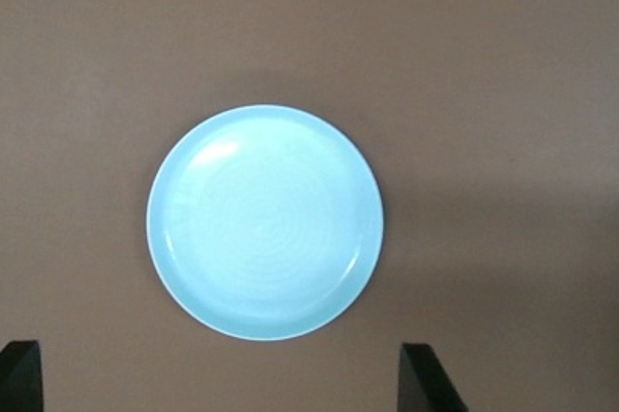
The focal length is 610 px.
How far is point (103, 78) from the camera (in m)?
0.504
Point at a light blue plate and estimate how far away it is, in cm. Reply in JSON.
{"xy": [264, 203], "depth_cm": 49.1}
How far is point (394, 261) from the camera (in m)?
0.490
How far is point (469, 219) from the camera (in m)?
0.488
